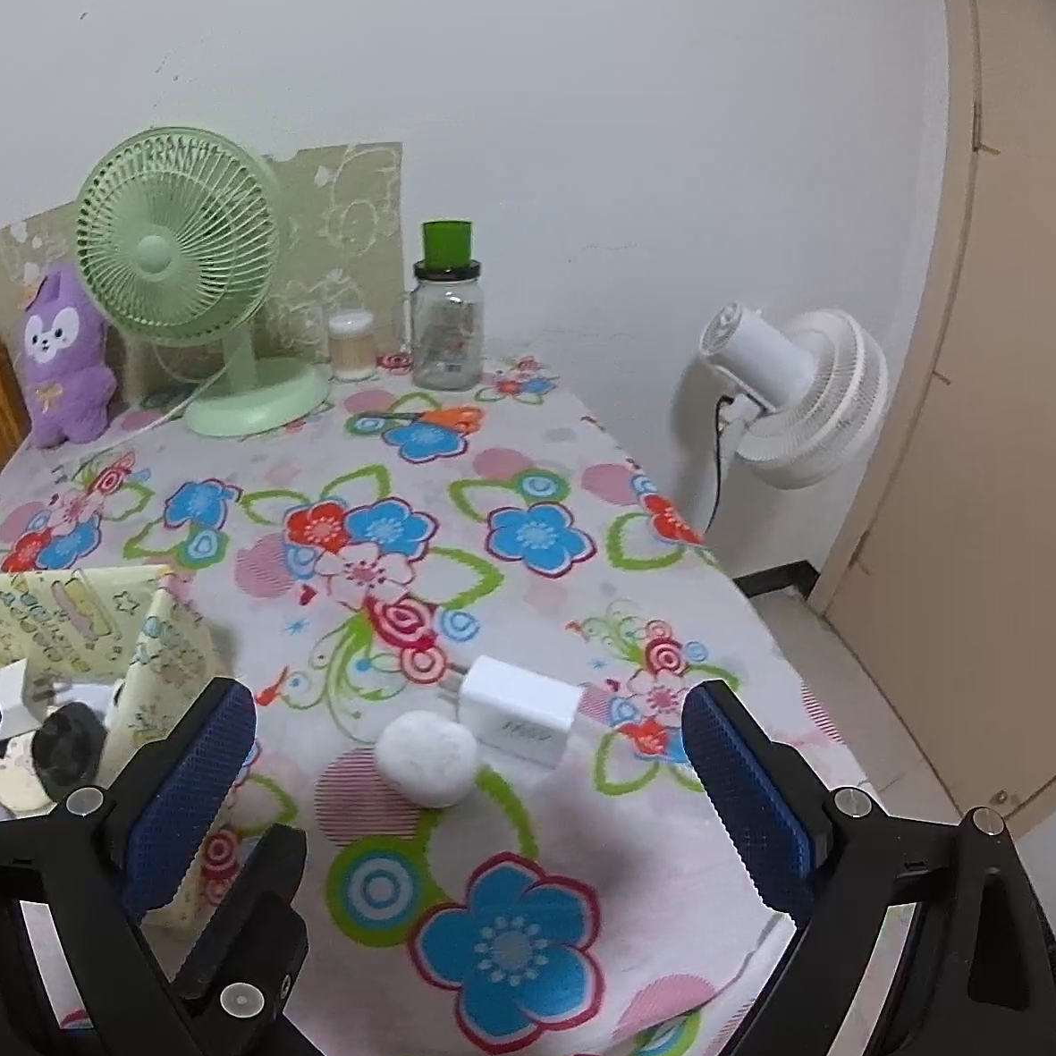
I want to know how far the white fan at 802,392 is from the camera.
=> 64.3 cm
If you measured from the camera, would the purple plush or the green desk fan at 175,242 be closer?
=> the green desk fan
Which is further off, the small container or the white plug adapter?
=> the small container
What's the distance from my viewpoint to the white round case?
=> 24.9 cm
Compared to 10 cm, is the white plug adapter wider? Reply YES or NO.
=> NO
